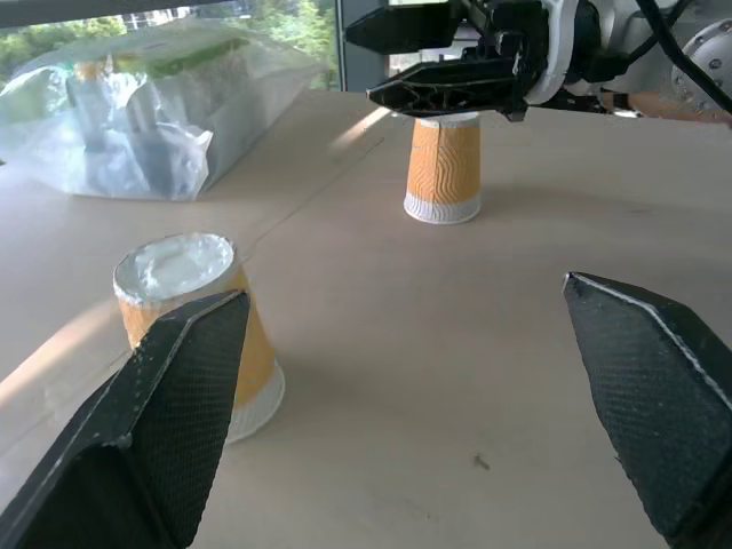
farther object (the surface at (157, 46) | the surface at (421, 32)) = The surface at (157, 46)
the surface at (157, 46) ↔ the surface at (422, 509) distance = 46.0 cm
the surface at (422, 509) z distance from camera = 19.1 cm
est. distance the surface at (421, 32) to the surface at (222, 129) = 26.8 cm
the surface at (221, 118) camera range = 47.7 cm
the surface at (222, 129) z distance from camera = 47.7 cm
